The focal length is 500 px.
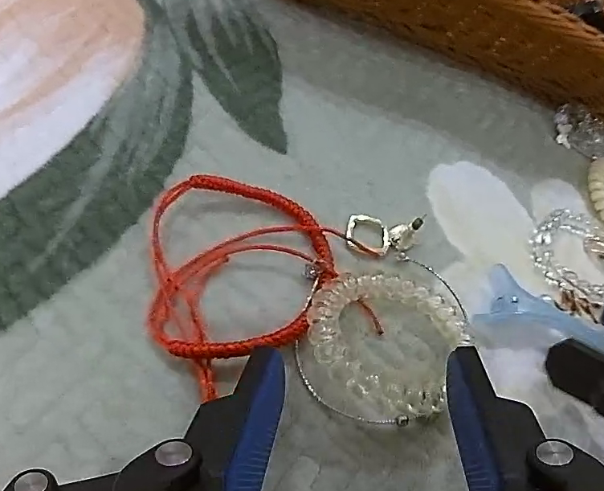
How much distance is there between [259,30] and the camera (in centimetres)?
21.7

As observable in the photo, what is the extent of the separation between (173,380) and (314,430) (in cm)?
4.0

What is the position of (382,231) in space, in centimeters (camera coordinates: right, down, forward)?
(2.8, -0.5, 17.2)

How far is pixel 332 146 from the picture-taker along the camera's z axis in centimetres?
18.9

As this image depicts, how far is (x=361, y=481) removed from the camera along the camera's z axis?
12.4 centimetres

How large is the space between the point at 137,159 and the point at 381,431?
0.116 m

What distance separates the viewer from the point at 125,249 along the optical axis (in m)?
0.143

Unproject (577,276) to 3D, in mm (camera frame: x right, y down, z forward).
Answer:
(118, 14, 190)

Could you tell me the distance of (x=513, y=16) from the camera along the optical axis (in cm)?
20.1

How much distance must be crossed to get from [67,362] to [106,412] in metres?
0.017

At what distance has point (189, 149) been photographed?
0.556 feet

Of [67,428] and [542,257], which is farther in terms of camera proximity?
[542,257]

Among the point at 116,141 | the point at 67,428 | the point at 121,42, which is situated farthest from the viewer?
the point at 121,42

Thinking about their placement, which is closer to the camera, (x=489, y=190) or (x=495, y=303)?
(x=495, y=303)

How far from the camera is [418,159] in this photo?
7.86 inches

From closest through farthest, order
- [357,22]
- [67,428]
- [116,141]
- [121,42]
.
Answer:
[67,428] → [116,141] → [121,42] → [357,22]

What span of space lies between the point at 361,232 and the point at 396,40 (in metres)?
0.136

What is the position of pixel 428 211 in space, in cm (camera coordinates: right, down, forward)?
(4.8, -1.3, 18.5)

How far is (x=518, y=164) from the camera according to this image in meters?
0.221

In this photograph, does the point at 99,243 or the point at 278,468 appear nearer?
the point at 278,468

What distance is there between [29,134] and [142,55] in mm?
60

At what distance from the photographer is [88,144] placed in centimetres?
15.8
